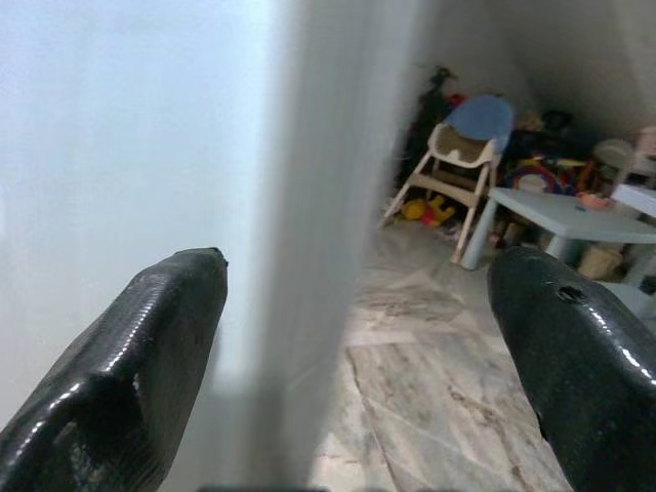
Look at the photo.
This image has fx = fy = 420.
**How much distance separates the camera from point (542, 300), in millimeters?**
78 mm

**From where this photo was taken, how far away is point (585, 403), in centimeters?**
6.5 cm

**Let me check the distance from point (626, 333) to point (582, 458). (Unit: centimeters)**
2.1 cm

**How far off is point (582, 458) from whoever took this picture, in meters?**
0.065 m

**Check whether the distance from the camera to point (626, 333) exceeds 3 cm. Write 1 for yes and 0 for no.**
1

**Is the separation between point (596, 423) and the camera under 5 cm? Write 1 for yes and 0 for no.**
0

